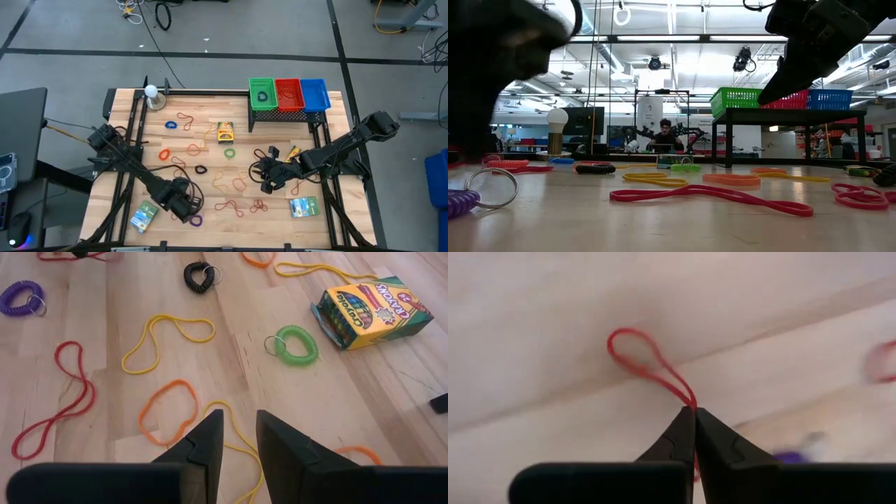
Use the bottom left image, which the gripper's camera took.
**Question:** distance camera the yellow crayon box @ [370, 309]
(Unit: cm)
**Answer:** about 25 cm

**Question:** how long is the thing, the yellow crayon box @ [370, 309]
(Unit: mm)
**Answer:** about 113 mm

